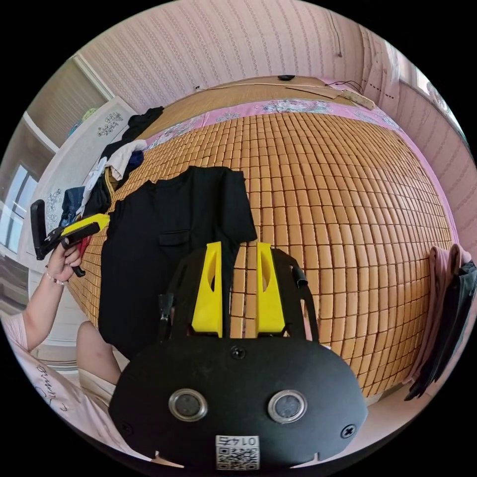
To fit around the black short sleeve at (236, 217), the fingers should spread 5.8 cm.
